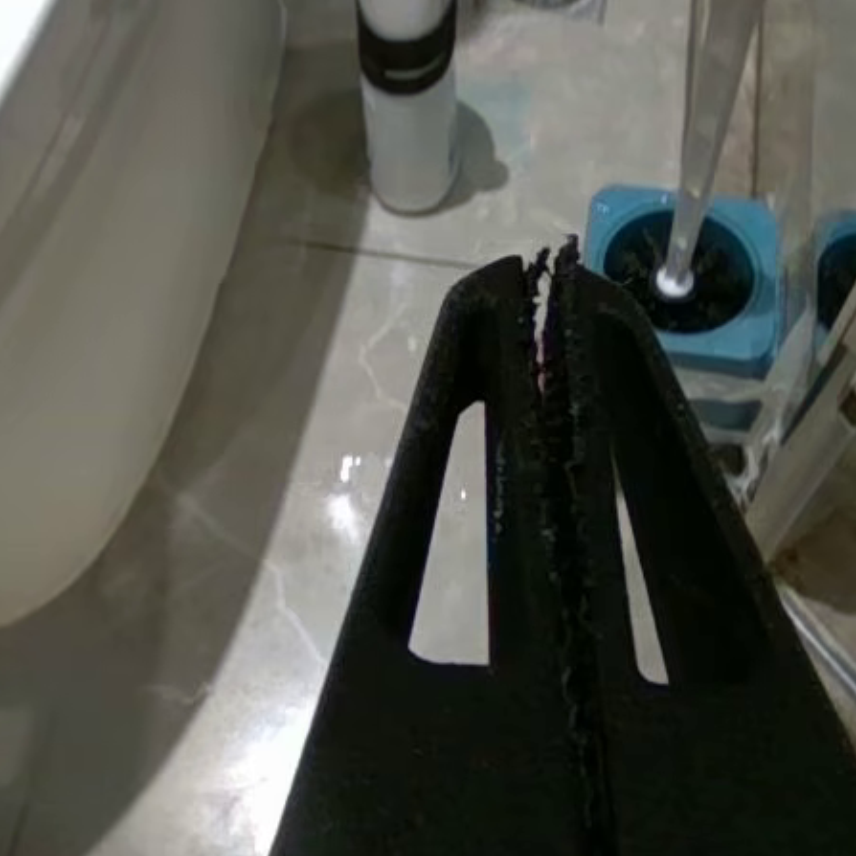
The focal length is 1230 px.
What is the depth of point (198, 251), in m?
0.80
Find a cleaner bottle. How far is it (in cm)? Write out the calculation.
Position in the image: (408, 33)
Edges: (357, 29), (456, 29)
Size in pixels = 456 - 357 = 99 px
Physical size: about 5.9 cm
Distance from the camera = focal length * physical size / size in pixels = 1230 * 5.9 / 99 = 73.3 cm
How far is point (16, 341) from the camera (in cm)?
54.0
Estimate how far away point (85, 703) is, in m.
0.72
